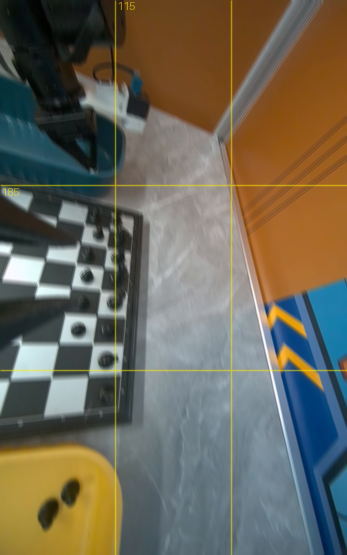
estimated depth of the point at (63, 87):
0.246 m.
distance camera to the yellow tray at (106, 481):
0.176 m.
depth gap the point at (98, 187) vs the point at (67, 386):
0.107 m.
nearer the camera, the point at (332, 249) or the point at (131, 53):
The point at (332, 249).
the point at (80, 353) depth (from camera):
0.235 m.
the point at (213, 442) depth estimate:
0.271 m.
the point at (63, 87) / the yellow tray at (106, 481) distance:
0.435 m.
